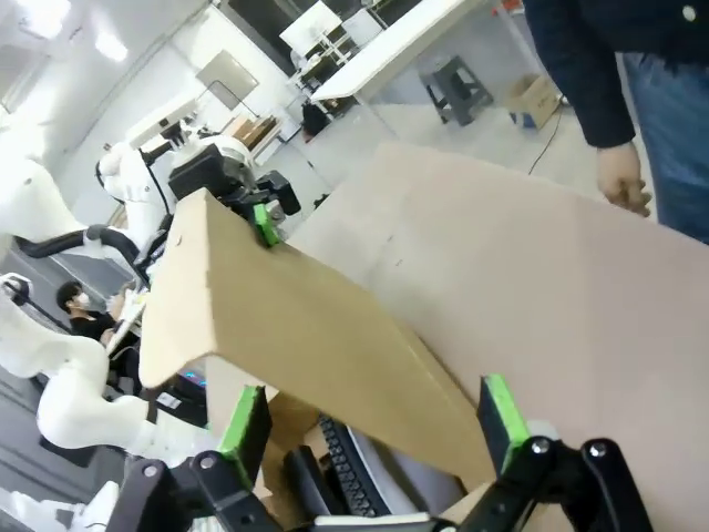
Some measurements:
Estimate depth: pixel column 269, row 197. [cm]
Around 32.1cm

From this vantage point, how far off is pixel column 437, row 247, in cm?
Around 50.0cm

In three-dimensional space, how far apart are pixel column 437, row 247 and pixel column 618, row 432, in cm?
Around 32.1cm

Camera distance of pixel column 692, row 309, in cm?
Around 23.1cm

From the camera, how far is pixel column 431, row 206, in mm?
Around 562mm

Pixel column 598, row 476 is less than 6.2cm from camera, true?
No

